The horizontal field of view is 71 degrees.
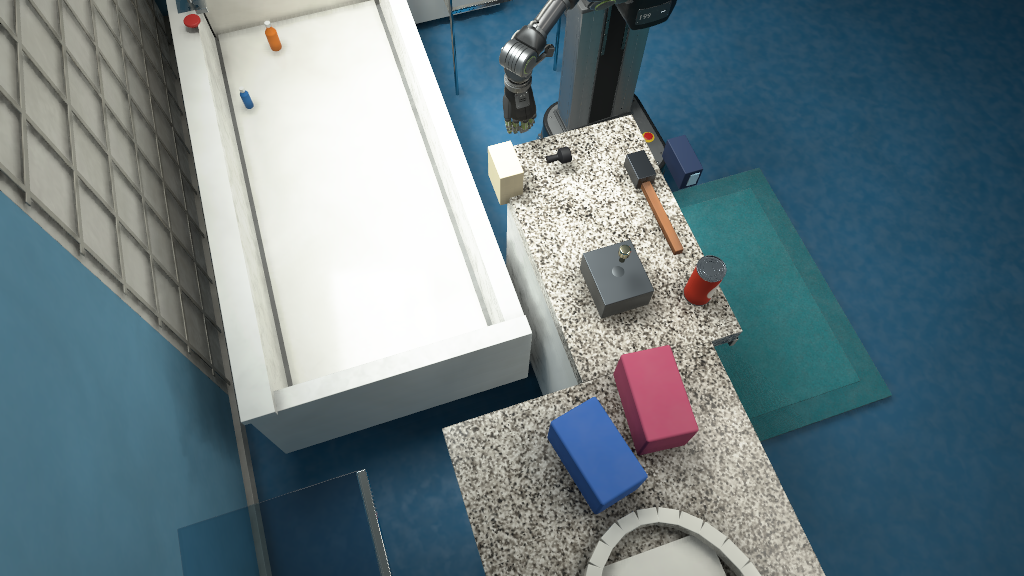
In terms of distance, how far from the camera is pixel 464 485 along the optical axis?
150.2 cm

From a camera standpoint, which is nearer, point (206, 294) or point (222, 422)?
point (222, 422)

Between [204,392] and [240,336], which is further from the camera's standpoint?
[204,392]

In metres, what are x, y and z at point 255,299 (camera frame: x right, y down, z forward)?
(-0.774, 0.035, 2.183)

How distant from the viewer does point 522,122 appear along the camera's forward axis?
1784 millimetres

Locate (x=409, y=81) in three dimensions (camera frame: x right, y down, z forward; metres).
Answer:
(-0.389, -0.784, 2.747)

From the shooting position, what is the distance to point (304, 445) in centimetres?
224.4

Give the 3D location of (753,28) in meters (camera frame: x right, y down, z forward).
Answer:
(1.089, -1.170, 3.263)

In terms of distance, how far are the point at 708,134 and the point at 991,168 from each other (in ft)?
3.766

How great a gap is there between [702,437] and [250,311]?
125.8 centimetres

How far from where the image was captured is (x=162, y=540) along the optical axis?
1564mm

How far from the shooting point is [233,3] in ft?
9.170

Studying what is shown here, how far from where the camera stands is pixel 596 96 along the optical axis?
2.560 m

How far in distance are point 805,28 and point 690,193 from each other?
110.0 centimetres

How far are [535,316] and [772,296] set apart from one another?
101.7 cm

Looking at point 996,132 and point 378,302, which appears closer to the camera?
point 378,302

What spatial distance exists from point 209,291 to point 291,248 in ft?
1.199

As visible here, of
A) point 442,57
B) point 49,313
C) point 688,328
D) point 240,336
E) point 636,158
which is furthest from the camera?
point 442,57

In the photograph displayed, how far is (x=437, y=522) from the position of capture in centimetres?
230.9

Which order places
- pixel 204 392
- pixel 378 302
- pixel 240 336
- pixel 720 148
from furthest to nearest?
pixel 720 148, pixel 378 302, pixel 204 392, pixel 240 336

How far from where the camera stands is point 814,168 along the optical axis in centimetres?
293.2

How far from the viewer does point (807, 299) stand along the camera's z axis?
104.12 inches

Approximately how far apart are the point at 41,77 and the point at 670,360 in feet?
5.068
